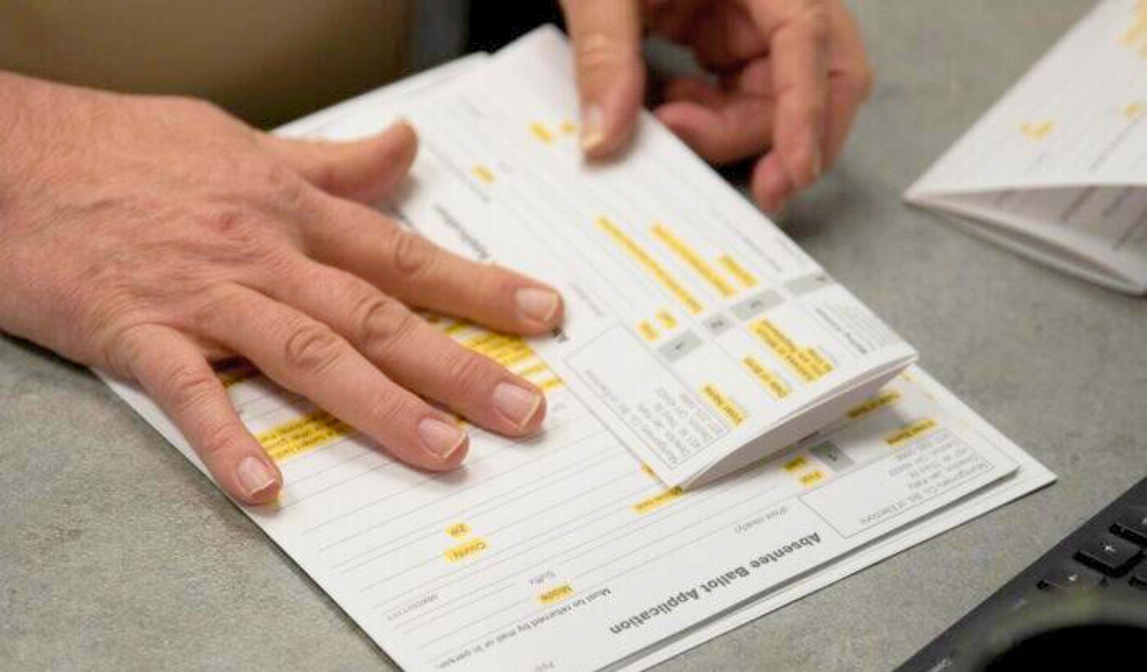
Question: At what distance from the camera does the paper form located at 644,274 appear in centimetres? Roughly is fine.
Answer: 74

Question: At what distance from the camera does the keyboard key located at 1108,554 appear in centimetres? Roughly is fine.
Answer: 66

Question: At what distance from the camera does the spot at pixel 589,489 appear in centimetres? Roughly is fine.
Answer: 68

Question: At what distance from the camera does the spot at pixel 502,322 appear in centimetres? Roughly is fine.
Answer: 72

